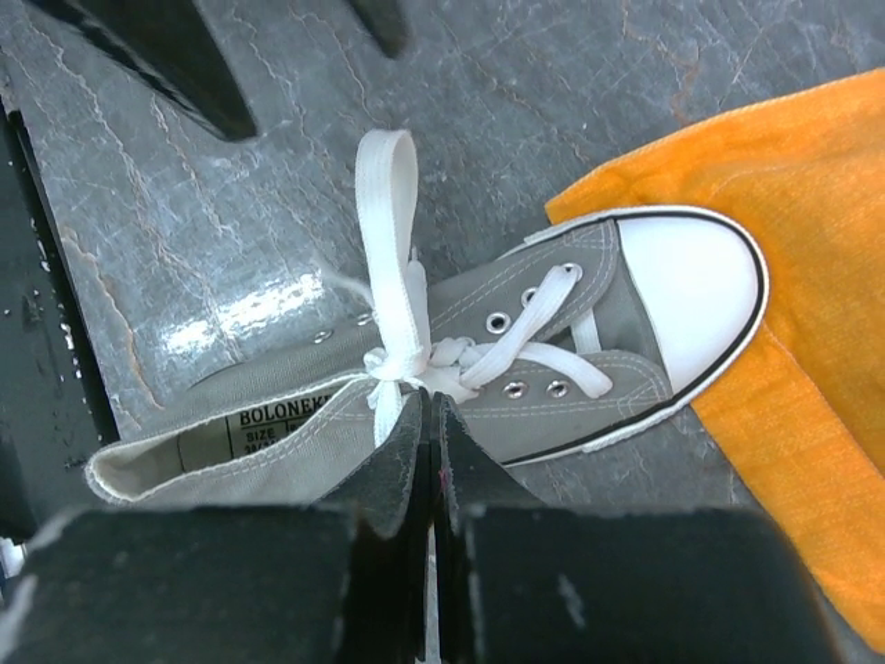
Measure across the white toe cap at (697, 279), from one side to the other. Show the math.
Real span: about 5.5 cm
Edge pixels: (674, 216), (724, 351)
Apparent span = sqrt((724 - 674)^2 + (351 - 216)^2) = 144 px
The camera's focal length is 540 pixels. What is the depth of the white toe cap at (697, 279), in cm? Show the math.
Depth = focal length * real span / apparent span = 540 * 5.5 / 144 = 20.6 cm
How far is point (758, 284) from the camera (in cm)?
20.3
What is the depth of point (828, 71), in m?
0.251
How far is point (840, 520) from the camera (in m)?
0.212
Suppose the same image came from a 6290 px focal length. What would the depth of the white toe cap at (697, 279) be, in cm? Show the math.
Depth = focal length * real span / apparent span = 6290 * 5.5 / 144 = 240.2 cm
